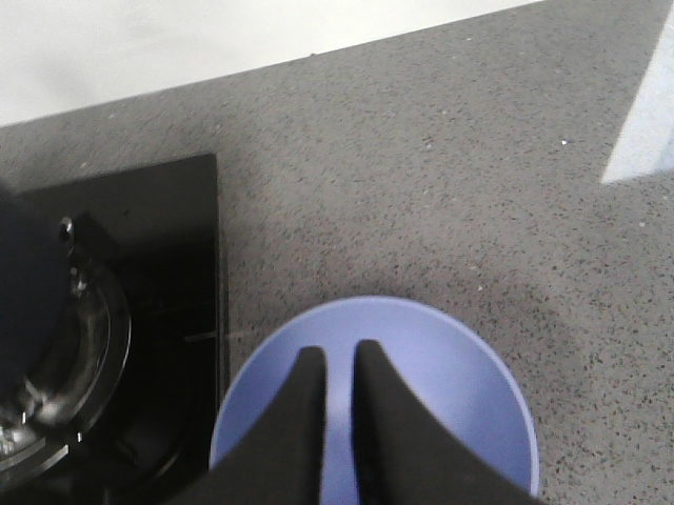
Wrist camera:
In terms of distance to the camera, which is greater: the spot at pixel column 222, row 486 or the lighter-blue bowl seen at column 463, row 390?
The lighter-blue bowl seen at column 463, row 390, by depth.
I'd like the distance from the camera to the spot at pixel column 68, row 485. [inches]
It's 12.6 inches away.
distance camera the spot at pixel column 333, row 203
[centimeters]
It's roughly 41.3 centimeters from the lens.
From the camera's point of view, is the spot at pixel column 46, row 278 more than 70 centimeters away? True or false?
false
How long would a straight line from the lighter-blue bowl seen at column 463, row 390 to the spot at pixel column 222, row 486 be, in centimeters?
About 23.6 centimeters, straight-line.
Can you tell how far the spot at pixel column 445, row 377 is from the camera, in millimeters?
287 millimeters, roughly.
